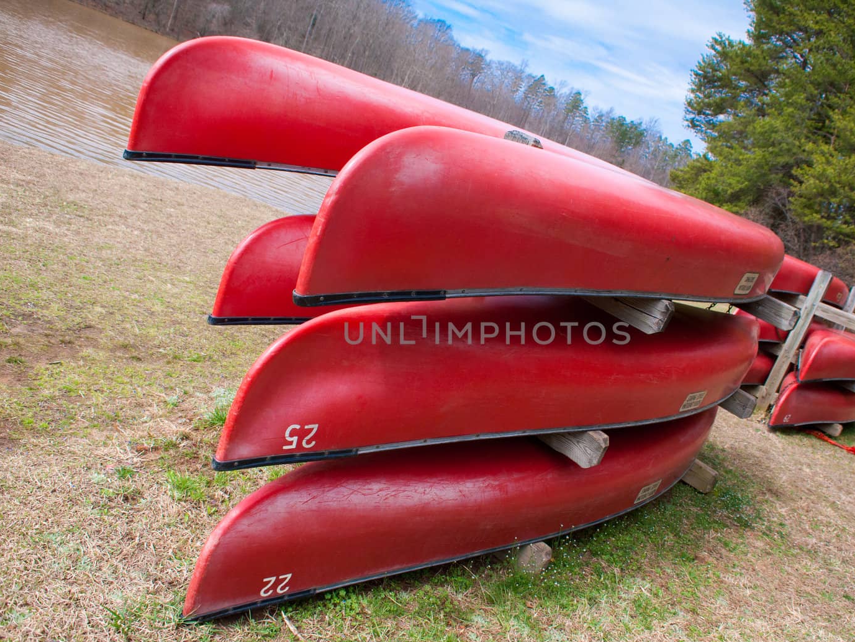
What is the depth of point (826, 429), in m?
6.691
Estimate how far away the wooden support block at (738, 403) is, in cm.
479.3
